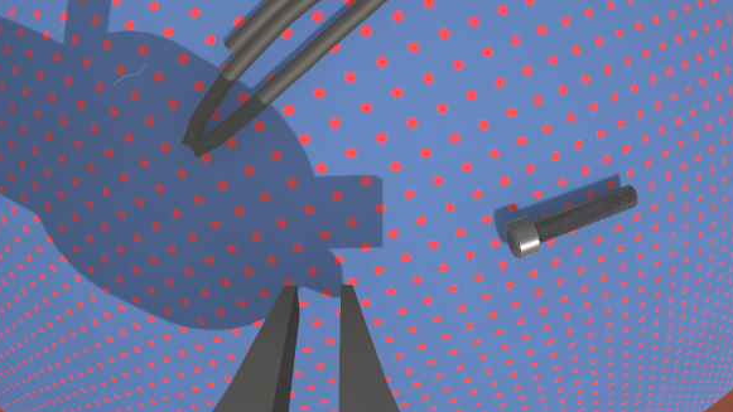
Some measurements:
How far to go forward till I'm level with point (713, 156)? (in centimeters) A rough figure will do.
1 cm along the approach axis.
How far to go forward till I'm level with point (551, 102)? (in centimeters) A rough figure will do.
1 cm along the approach axis.
What lateral correction lines the TCP up with the bolt? (in centimeters) A rough figure will do.
8 cm right, roughly.
Should you shift left or right to be lined up with point (704, 42)?
Easy: right.
Would the gripper still be short of point (704, 42) after advancing 3 cm in the direction it points? (yes/no)
No
Lining up with point (713, 156) — what's the left/right and up/down move for the gripper? (in centimeters) A rough figure will do.
Shift 16 cm right and 5 cm up.
how much up/down does the arm need to go, in the end effector's frame, to face the bolt straight on
(in centimeters) A rough figure will do.
I'd say 3 cm up.
With a tolerance of 4 cm, is the gripper pointed at point (551, 102)? (yes/no)
No
